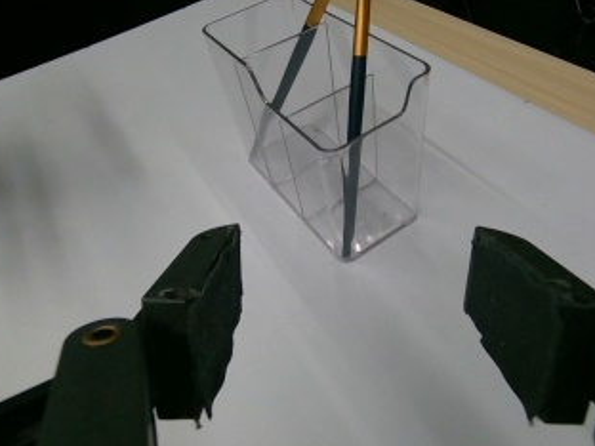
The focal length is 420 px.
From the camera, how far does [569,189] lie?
24.8 cm

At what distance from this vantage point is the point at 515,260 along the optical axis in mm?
80

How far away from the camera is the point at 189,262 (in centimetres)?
8.2

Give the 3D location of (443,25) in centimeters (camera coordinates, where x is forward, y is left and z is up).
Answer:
(43.9, -15.8, 21.3)

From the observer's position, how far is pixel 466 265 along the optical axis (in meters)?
0.23

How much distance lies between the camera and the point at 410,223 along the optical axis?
0.25 meters

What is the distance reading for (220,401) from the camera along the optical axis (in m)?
0.20

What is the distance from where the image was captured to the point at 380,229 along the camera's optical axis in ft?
0.79

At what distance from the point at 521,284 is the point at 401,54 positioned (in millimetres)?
145

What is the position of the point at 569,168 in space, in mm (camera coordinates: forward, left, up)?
(258, -175, 35)

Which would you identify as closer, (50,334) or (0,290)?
(50,334)

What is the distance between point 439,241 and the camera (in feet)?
0.79

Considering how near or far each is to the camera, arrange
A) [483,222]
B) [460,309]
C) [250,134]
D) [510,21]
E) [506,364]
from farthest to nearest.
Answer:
[510,21]
[250,134]
[483,222]
[460,309]
[506,364]

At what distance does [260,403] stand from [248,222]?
0.383 feet

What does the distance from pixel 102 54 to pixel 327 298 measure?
0.41 meters

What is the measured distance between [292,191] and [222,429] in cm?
13.3

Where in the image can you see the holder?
(328, 138)

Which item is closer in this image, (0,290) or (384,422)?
(384,422)
